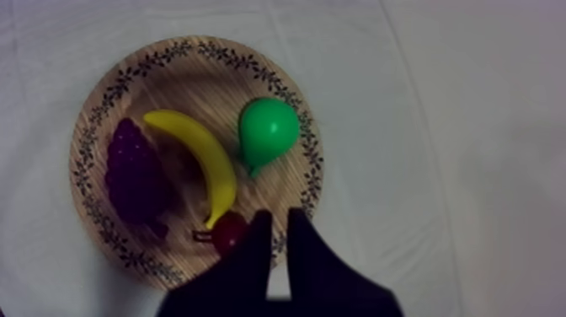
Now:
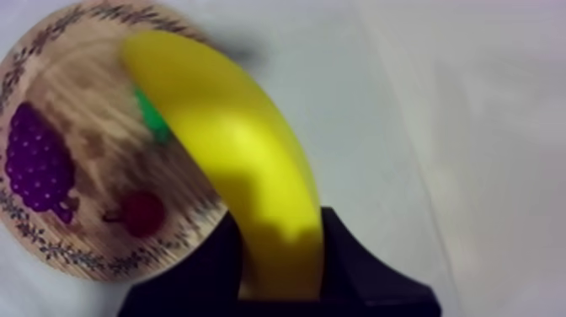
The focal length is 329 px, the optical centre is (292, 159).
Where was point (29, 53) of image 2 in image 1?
[133, 73]
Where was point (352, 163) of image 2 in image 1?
[400, 210]
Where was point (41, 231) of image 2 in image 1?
[124, 240]
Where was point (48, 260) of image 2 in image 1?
[126, 268]
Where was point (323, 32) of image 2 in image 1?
[389, 96]
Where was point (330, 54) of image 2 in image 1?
[393, 116]
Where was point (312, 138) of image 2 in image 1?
[373, 187]
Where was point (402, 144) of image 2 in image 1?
[439, 198]
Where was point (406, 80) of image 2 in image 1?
[450, 144]
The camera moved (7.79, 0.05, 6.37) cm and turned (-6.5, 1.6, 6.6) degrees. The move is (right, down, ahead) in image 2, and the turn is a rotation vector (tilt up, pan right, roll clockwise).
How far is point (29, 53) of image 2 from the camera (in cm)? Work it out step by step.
In image 1: (133, 73)
Lens distortion: too large to triangulate
Estimated depth ≈ 25.1 cm
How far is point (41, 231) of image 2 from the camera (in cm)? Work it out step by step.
In image 1: (124, 240)
Lens distortion: too large to triangulate
Estimated depth ≈ 26.6 cm
